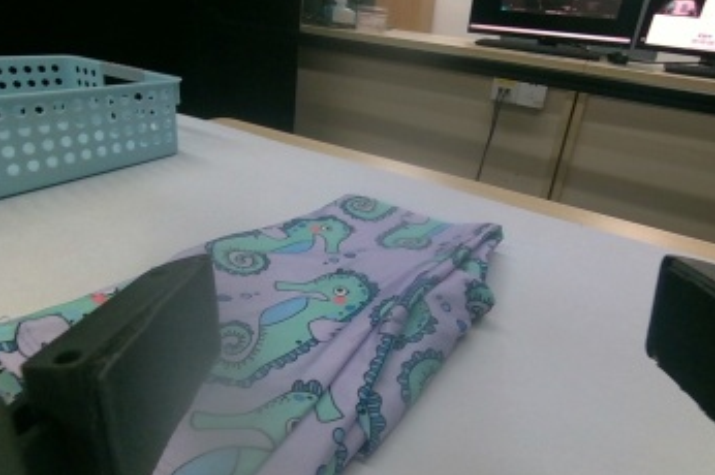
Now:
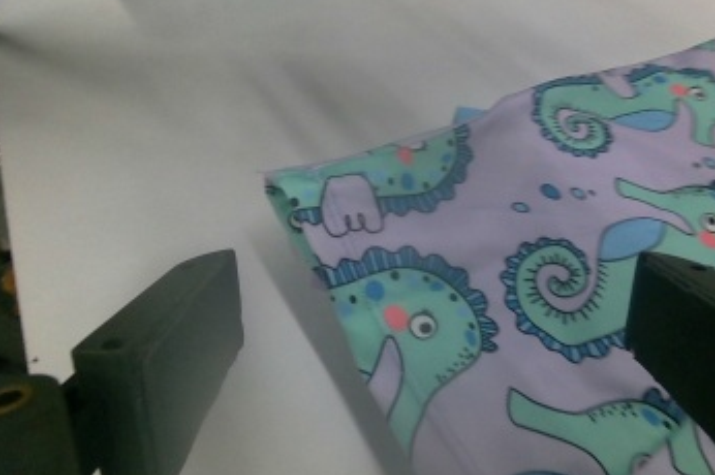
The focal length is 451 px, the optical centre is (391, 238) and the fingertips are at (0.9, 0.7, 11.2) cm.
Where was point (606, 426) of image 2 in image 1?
[269, 412]
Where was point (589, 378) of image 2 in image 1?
[258, 392]
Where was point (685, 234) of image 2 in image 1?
[322, 301]
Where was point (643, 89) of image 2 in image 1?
[292, 233]
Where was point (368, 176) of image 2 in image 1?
[64, 315]
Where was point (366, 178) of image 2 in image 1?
[62, 316]
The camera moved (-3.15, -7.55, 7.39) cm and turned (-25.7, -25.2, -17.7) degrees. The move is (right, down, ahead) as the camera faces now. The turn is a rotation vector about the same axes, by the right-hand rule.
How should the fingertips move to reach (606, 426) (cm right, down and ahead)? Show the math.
Match in image 1: (269, 412)
Lens distortion: small
With the camera's turn undone = (269, 412) rotated by (25.7, 25.2, 17.7) degrees = (460, 189)
Disparity in y = 189 − 426 = -237 px
Pixels from centre = 189 − 238 = -49 px
Depth = (focal length × move down − pixels from centre × move ahead) / disparity = (451 × (-7.55) − (-49) × 7.39) / (-237) = (-3405.05 − (-362.11)) / (-237) = -3042.94 / (-237) = 12.8 cm
Right of the camera = (x − centre x) × depth / focal length = (606 − 391) × 12.8 / 451 = 6.1 cm
Down from the camera = (y − centre y) × depth / focal length = (426 − 238) × 12.8 / 451 = 5.3 cm
From the fingertips = (right, down, depth) − fingertips = (6.1, 5.3, 12.8) − (0.9, 0.7, 11.2) = (5.2, 4.6, 1.6) cm
Between the fingers? no
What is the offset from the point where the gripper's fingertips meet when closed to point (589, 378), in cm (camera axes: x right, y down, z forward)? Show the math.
Match in image 1: (258, 392)
Lens distortion: small
With the camera's turn undone = (258, 392) rotated by (25.7, 25.2, 17.7) degrees = (455, 168)
Disparity in y = 168 − 378 = -210 px
Pixels from centre = 168 − 238 = -70 px
Depth = (focal length × move down − pixels from centre × move ahead) / disparity = (451 × (-7.55) − (-70) × 7.39) / (-210) = (-3405.05 − (-517.3)) / (-210) = -2887.75 / (-210) = 13.8 cm
Right of the camera = (x − centre x) × depth / focal length = (589 − 391) × 13.8 / 451 = 6.1 cm
Down from the camera = (y − centre y) × depth / focal length = (378 − 238) × 13.8 / 451 = 4.3 cm
From the fingertips = (right, down, depth) − fingertips = (6.1, 4.3, 13.8) − (0.9, 0.7, 11.2) = (5.2, 3.6, 2.6) cm
Between the fingers? no
